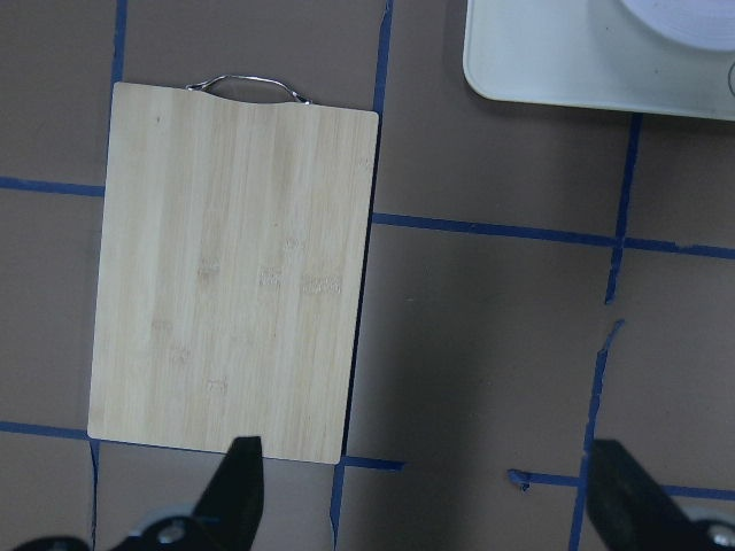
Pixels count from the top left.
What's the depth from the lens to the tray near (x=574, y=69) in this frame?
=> About 48.8 cm from the camera.
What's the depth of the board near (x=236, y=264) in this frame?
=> About 50.3 cm from the camera.
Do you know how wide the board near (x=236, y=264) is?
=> It's about 24.6 cm across.
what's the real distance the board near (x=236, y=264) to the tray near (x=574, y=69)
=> The distance is about 36.2 cm.
